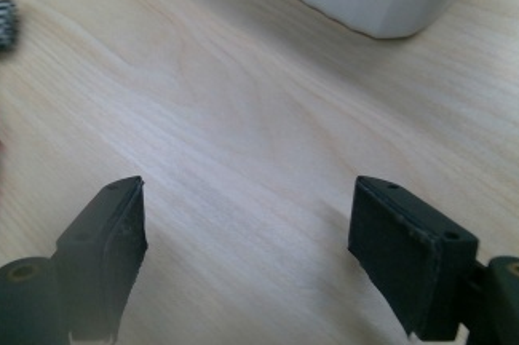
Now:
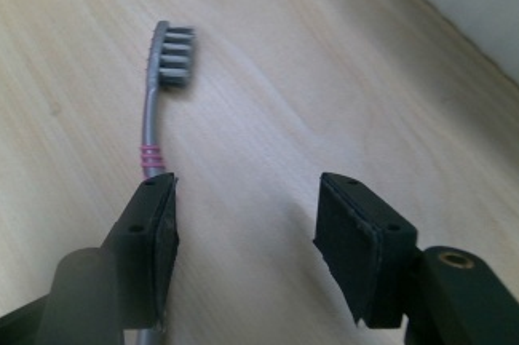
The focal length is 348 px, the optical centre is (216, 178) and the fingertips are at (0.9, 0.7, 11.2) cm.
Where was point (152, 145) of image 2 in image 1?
out of view
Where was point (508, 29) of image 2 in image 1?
out of view
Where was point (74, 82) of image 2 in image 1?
out of view
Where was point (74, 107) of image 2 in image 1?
out of view
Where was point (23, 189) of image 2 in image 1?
out of view
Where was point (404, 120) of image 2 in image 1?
[213, 42]
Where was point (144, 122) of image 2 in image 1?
out of view
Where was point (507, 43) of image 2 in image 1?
out of view
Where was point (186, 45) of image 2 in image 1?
[3, 11]
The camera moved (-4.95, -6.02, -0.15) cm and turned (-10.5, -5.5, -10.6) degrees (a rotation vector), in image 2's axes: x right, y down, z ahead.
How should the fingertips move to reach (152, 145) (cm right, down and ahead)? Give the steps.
In image 1: out of view, so can't triangulate
Depth ≈ 13.7 cm
Right of the camera = (x − centre x) × depth ÷ focal length = (152 − 216) × 13.7 ÷ 348 = -2.5 cm
Down from the camera = (y − centre y) × depth ÷ focal length = (145 − 178) × 13.7 ÷ 348 = -1.3 cm
From the fingertips = (right, down, depth) − fingertips = (-2.5, -1.3, 13.7) − (0.9, 0.7, 11.2) = (-3.4, -2.0, 2.5) cm
Between the fingers? no
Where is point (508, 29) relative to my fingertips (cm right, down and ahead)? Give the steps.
In image 1: out of view, so can't triangulate
Depth ≈ 12.2 cm
Right of the camera = (x − centre x) × depth ÷ focal length = (508 − 216) × 12.2 ÷ 348 = 10.2 cm
Down from the camera = (y − centre y) × depth ÷ focal length = (29 − 178) × 12.2 ÷ 348 = -5.2 cm
From the fingertips = (right, down, depth) − fingertips = (10.2, -5.2, 12.2) − (0.9, 0.7, 11.2) = (9.3, -5.9, 1.0) cm
Between the fingers? no
